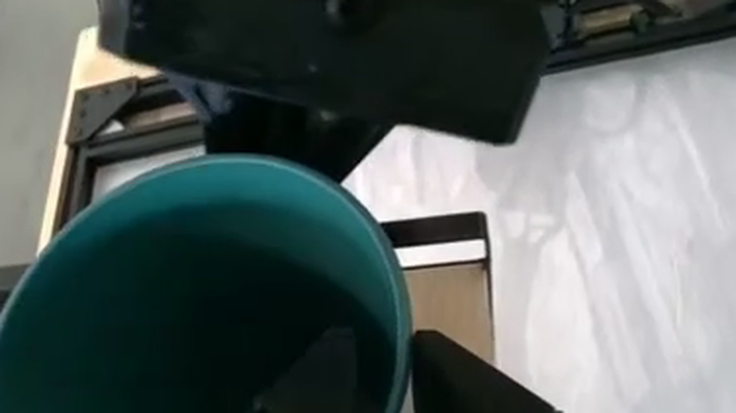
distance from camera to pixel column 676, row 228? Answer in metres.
Roughly 0.409 m from the viewpoint.
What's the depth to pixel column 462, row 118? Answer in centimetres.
It's about 8.5 cm away.
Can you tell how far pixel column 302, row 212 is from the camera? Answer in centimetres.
Depth: 13.1 cm.
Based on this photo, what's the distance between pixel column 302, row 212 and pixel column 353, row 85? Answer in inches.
Around 2.1 in.
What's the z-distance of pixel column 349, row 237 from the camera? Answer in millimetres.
Maybe 125 mm.
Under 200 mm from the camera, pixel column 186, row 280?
Yep.
